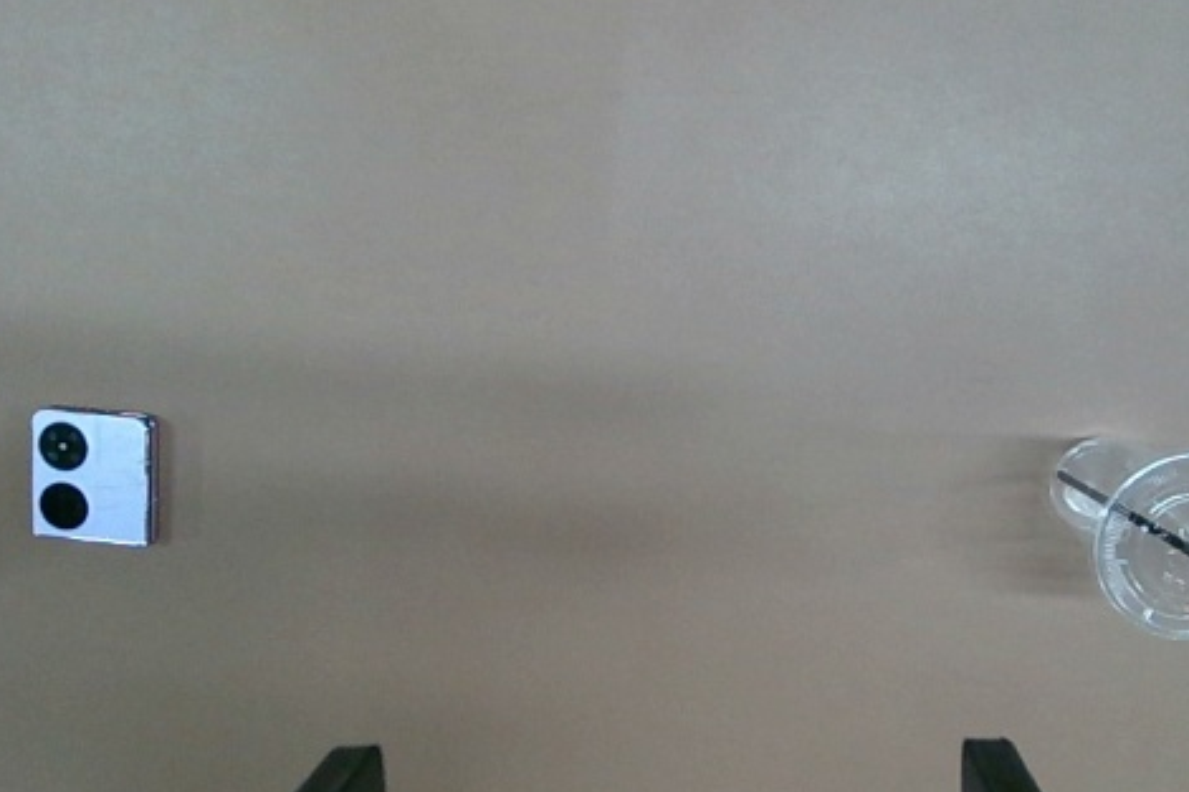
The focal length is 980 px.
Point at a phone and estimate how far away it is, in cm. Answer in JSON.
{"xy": [97, 474], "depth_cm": 62.2}
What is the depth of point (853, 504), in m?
0.635
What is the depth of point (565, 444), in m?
0.631
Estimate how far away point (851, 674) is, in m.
0.652
